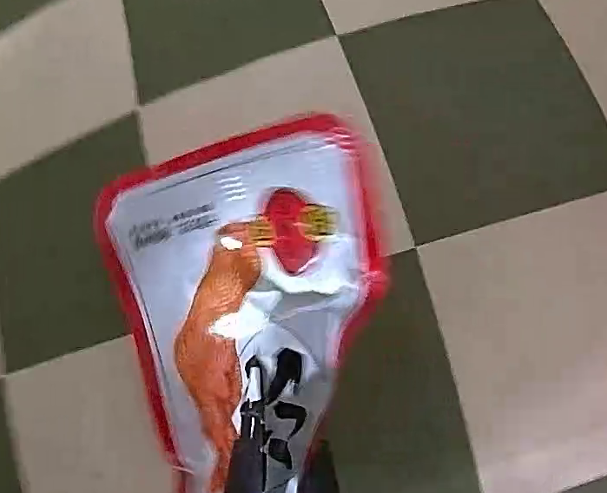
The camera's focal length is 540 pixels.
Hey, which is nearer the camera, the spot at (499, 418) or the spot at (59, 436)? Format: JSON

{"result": "spot at (499, 418)"}

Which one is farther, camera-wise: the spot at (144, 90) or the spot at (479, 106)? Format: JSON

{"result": "spot at (144, 90)"}

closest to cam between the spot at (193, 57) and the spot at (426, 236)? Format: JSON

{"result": "spot at (426, 236)"}

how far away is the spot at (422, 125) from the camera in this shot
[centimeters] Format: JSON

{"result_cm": 14.8}

